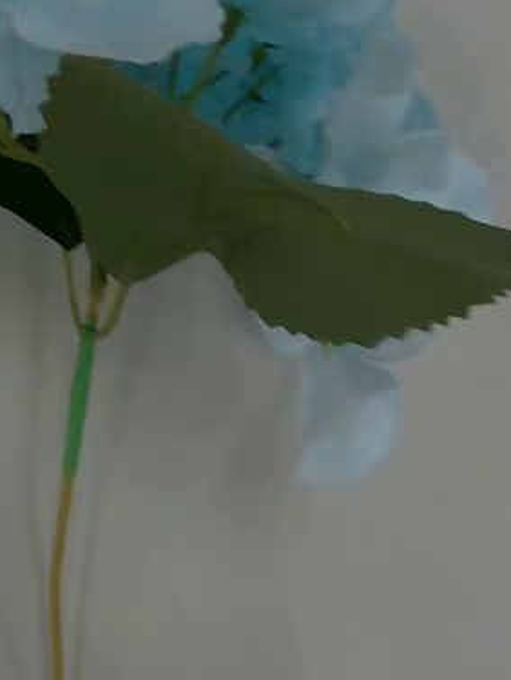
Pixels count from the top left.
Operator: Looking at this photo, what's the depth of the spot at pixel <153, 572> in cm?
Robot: Roughly 23.0 cm.
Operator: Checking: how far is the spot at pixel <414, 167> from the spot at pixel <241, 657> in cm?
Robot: Best guess: 16.7 cm.
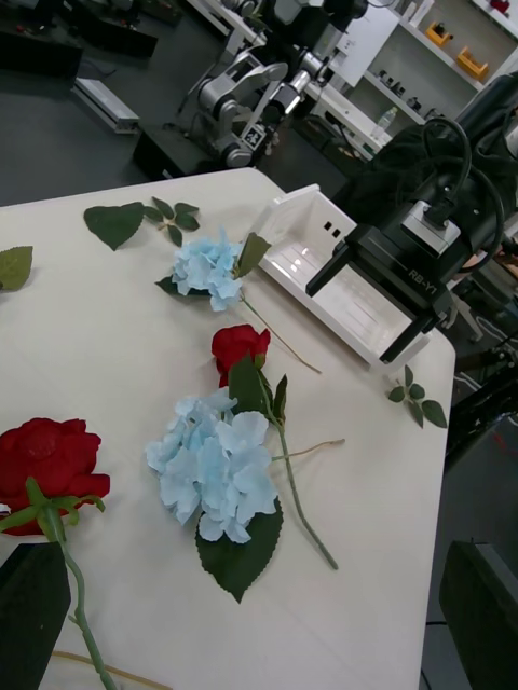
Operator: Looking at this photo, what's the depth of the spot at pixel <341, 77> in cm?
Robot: Roughly 293.6 cm.
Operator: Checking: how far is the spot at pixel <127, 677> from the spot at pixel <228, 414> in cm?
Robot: Best guess: 21.4 cm.
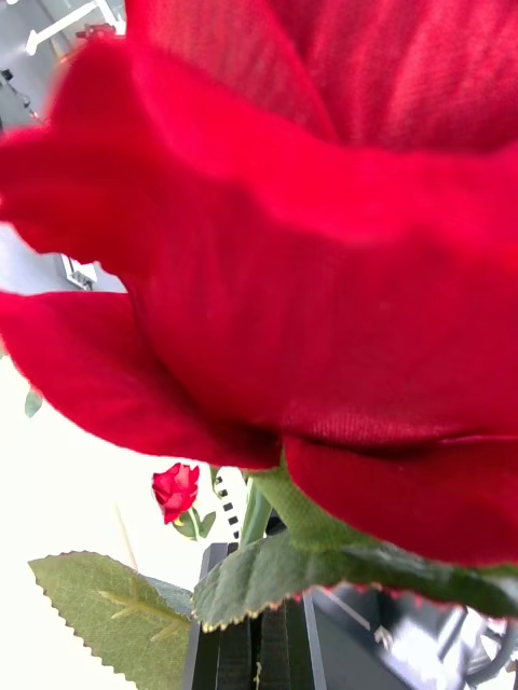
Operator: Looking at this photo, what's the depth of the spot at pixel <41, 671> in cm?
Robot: Roughly 35.7 cm.
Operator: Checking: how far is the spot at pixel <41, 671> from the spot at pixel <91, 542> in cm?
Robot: Best guess: 14.0 cm.
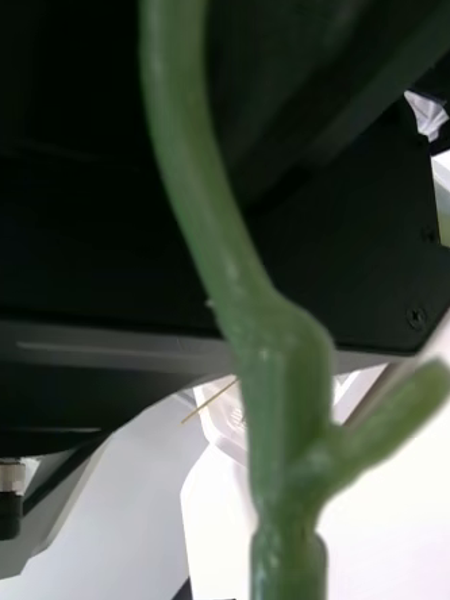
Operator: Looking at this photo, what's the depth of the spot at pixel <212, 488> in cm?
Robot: Roughly 79.5 cm.
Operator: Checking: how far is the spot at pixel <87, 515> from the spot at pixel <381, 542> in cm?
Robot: Best guess: 224.3 cm.
